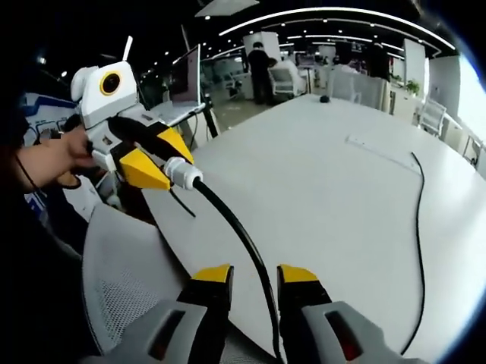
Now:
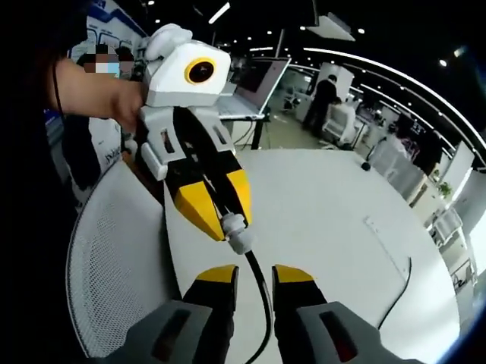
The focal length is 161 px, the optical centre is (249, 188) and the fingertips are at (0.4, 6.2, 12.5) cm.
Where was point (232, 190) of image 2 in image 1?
[166, 144]
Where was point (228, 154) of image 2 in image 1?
[156, 124]
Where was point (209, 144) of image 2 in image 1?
[139, 125]
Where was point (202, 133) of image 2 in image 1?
[132, 122]
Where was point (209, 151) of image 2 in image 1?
[141, 131]
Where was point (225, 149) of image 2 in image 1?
[153, 122]
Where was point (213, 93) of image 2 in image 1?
[130, 94]
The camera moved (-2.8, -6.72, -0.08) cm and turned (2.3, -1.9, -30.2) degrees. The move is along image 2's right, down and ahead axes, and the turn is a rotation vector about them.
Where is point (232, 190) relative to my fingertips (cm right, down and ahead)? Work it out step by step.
Match in image 1: (166, 144)
Lens distortion: too large to triangulate
Estimated depth ≈ 13.2 cm
Right of the camera = (x − centre x) × depth / focal length = (232 − 249) × 13.2 / 161 = -1.4 cm
Down from the camera = (y − centre y) × depth / focal length = (190 − 188) × 13.2 / 161 = 0.2 cm
Offset = (right, down, depth) − fingertips = (-1.4, 0.2, 13.2) − (0.4, 6.2, 12.5) = (-1.8, -6.0, 0.7) cm
Between the fingers? no
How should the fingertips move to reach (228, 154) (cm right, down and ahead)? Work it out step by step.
Match in image 1: (156, 124)
Lens distortion: too large to triangulate
Estimated depth ≈ 14.3 cm
Right of the camera = (x − centre x) × depth / focal length = (228 − 249) × 14.3 / 161 = -1.9 cm
Down from the camera = (y − centre y) × depth / focal length = (154 − 188) × 14.3 / 161 = -3.0 cm
Offset = (right, down, depth) − fingertips = (-1.9, -3.0, 14.3) − (0.4, 6.2, 12.5) = (-2.3, -9.2, 1.8) cm
Between the fingers? no
